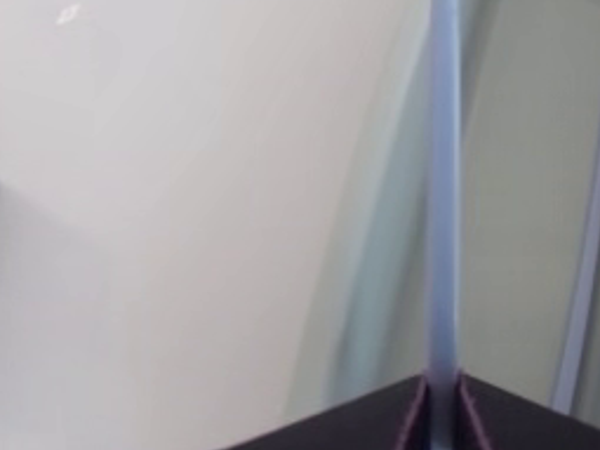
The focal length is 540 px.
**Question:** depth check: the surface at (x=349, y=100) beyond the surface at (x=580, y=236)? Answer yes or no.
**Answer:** Yes.

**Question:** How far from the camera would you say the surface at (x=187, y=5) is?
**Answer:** That's 287 mm.

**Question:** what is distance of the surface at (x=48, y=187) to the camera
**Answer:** Depth: 267 mm.

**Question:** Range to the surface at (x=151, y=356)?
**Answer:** Approximately 203 mm.

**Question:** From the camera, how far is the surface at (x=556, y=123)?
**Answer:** Approximately 181 mm.

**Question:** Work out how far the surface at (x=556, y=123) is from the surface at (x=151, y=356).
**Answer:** They're about 180 mm apart.

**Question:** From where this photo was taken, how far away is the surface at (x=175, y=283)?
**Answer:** Maybe 212 mm.

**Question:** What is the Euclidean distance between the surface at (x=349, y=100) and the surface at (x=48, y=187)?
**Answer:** About 168 mm.

